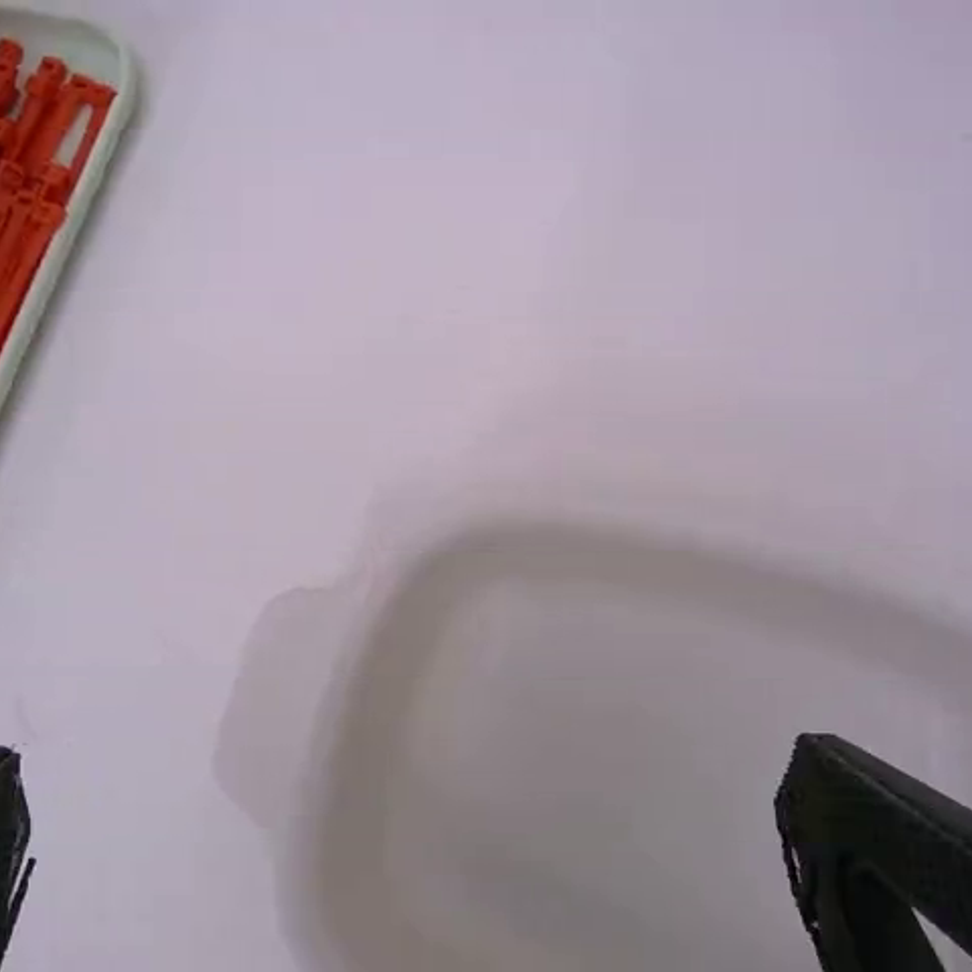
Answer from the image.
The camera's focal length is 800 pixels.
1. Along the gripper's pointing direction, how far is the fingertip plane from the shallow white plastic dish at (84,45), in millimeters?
Roughly 287 mm.
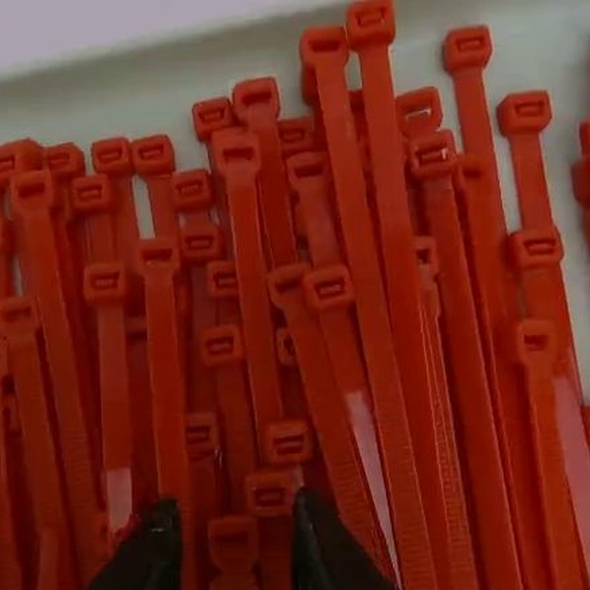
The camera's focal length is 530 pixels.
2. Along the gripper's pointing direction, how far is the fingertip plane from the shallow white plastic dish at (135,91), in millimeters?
Roughly 66 mm.
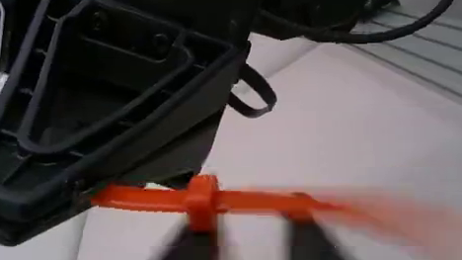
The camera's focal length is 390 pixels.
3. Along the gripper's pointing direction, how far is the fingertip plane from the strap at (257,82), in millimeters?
Roughly 88 mm.
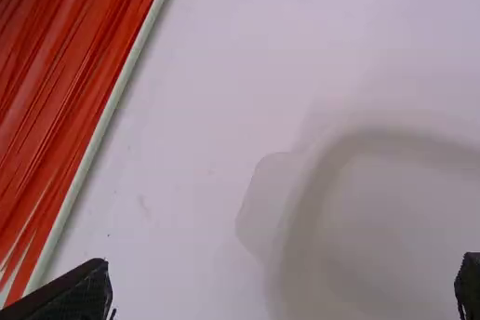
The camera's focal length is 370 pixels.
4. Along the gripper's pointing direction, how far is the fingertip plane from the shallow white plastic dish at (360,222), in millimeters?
Roughly 117 mm.
